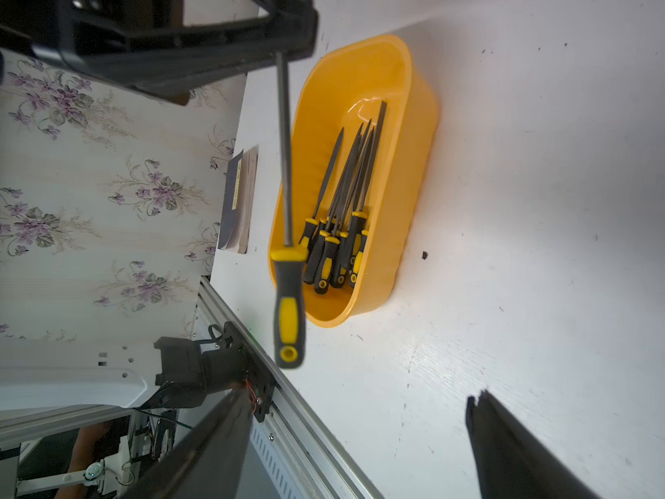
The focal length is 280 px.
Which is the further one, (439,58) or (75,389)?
(75,389)

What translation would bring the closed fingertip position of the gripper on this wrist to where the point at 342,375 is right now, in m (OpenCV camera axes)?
(0.006, 0.084, 0.225)

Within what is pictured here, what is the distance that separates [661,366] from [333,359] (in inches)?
10.60

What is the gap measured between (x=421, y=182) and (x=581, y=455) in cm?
21.2

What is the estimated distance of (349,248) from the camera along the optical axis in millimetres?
303

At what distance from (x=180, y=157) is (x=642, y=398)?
0.750 meters

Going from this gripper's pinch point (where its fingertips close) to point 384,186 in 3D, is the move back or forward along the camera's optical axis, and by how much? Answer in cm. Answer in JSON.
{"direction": "forward", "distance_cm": 11.6}

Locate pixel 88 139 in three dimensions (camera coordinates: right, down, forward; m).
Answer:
(-0.446, -0.188, 0.546)

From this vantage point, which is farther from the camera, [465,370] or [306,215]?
[306,215]

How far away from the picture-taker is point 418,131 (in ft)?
0.739

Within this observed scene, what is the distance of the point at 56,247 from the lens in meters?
0.557

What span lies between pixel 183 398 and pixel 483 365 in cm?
39.6

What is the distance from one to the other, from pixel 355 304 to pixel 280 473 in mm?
310

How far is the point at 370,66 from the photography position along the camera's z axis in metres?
0.282

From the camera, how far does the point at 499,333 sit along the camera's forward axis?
20.0 cm

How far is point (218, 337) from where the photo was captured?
529 millimetres

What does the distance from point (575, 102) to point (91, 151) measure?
0.719 m

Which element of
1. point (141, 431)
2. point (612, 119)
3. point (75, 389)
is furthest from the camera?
point (141, 431)

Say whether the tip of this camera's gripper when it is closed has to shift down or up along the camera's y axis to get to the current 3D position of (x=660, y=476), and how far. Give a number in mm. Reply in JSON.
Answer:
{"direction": "down", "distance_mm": 62}

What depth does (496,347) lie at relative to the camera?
0.201 meters

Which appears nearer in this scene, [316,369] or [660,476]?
[660,476]

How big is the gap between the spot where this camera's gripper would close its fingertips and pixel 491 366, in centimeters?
15.8

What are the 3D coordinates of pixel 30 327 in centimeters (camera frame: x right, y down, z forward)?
(-56.1, 13.6, 56.4)

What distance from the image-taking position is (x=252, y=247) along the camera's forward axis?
1.695 ft

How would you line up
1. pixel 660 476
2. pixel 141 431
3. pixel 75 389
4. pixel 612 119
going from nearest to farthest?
pixel 660 476 < pixel 612 119 < pixel 75 389 < pixel 141 431

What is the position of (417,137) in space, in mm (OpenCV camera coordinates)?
(71, -86, 226)

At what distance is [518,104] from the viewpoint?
20.2cm
